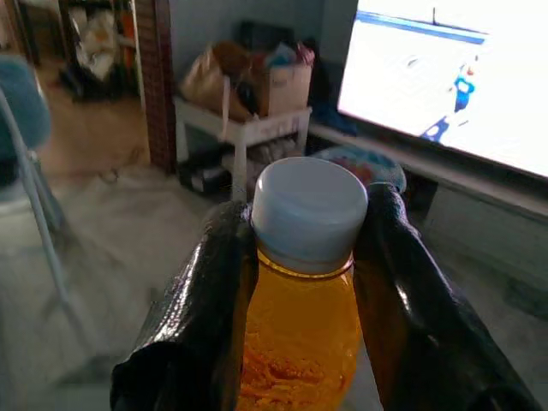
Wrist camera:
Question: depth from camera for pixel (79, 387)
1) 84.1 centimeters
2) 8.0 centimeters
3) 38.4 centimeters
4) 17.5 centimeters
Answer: 1

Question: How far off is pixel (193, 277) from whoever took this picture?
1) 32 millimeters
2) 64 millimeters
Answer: 2

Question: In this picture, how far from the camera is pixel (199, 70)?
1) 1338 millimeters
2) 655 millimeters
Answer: 1

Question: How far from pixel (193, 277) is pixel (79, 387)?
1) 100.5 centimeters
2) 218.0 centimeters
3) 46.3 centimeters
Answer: 1

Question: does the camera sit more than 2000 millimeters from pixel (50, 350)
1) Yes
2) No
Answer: 2

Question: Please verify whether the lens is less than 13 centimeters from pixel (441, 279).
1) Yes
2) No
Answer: 1

